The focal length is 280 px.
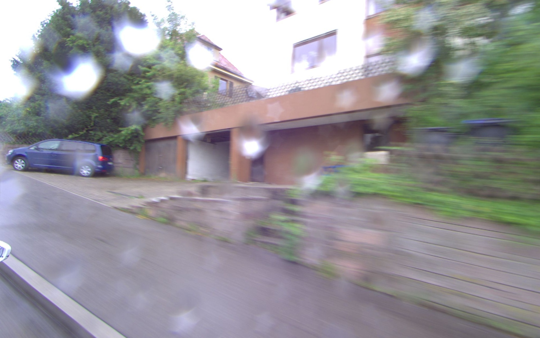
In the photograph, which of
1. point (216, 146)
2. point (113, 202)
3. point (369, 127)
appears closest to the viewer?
point (113, 202)

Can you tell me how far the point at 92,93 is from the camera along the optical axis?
46.3 ft

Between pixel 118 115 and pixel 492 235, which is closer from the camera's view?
pixel 492 235

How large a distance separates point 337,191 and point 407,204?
2.88 ft

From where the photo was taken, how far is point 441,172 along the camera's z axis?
3.74 meters

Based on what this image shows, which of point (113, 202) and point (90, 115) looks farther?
point (90, 115)

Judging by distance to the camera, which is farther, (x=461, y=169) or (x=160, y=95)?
(x=160, y=95)

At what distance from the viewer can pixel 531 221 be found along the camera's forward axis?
2.78m

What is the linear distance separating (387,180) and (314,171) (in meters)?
7.56

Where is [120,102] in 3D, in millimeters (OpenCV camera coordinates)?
(-7881, -3690, 14494)

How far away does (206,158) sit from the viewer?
14943mm

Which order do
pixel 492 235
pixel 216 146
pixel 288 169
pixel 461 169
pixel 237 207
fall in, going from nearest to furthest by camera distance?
pixel 492 235
pixel 461 169
pixel 237 207
pixel 288 169
pixel 216 146

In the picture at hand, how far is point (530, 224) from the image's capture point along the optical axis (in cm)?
280

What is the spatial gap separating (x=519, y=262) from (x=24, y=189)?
1123 cm

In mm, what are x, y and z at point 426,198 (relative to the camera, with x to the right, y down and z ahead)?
(1862, 255, 3334)

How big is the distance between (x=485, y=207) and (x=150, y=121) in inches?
610

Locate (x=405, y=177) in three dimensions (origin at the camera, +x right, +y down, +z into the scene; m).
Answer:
(1.69, 0.01, 3.50)

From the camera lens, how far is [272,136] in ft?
41.3

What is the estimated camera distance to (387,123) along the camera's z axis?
9.68 m

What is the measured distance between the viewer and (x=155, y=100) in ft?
47.7

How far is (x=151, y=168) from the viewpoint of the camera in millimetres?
15646

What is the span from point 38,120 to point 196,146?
945 cm

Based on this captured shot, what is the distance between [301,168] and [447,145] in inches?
310
